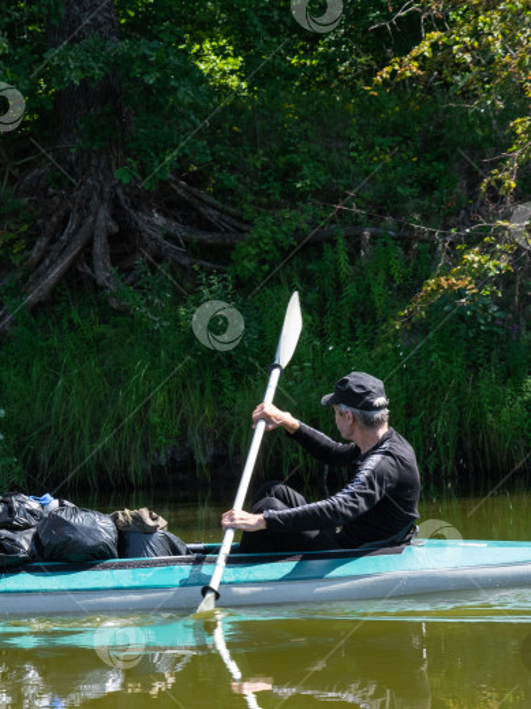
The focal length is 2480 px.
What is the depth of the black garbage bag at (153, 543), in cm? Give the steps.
Endpoints: (118, 546), (185, 543)
Actual size ≈ 35.6 cm
Size in the image = sqrt((185 - 118)^2 + (546 - 543)^2) = 67 px
Distance = focal length * actual size / size in the image = 2480 * 35.6 / 67 = 1317.7 cm
